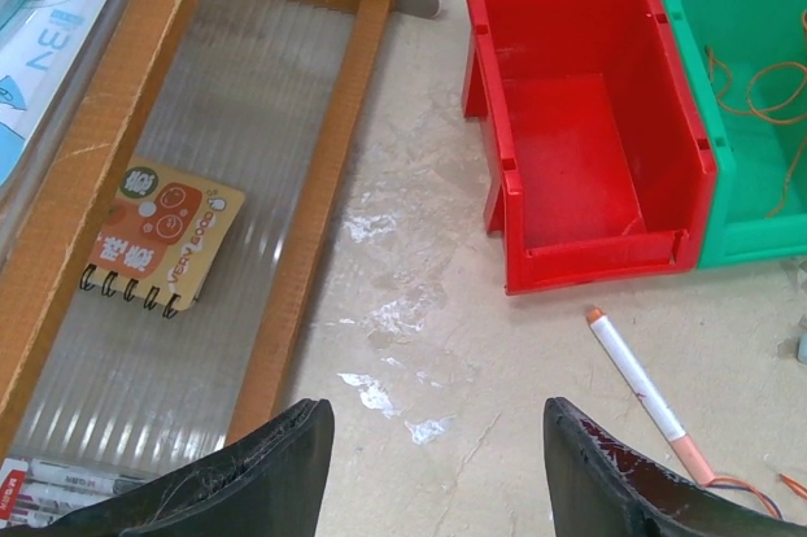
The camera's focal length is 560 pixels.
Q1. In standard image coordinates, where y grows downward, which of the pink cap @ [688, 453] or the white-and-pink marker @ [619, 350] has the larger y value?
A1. the pink cap

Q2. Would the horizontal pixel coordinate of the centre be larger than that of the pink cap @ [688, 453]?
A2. no

